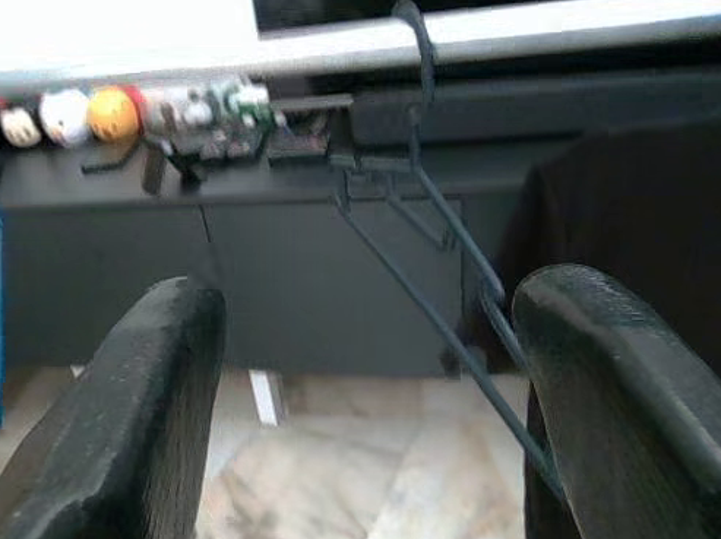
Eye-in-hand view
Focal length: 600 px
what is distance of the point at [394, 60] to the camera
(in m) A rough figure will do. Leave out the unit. 0.30
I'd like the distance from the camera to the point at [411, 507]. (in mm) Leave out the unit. 1026
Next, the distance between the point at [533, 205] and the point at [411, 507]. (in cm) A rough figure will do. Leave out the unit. 72
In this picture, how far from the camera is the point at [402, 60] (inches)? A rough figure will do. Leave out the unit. 12
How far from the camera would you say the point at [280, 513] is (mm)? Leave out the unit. 1039
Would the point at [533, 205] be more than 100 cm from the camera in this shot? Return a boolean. False
